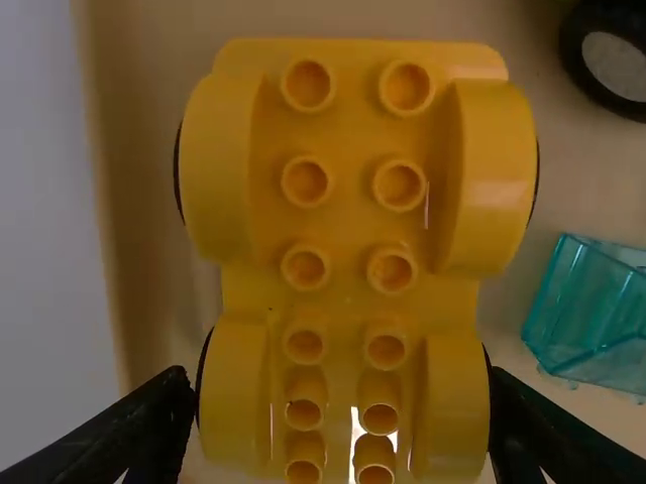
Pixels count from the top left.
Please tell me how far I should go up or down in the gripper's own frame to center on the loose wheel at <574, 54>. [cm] The gripper's vertical error to the loose wheel at <574, 54>, expressed in its own frame, is 7.3 cm up.
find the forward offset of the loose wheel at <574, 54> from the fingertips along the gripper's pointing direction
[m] Looks like 0.016 m.
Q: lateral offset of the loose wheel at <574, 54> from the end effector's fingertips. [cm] Roughly 4.8 cm to the right for the loose wheel at <574, 54>.
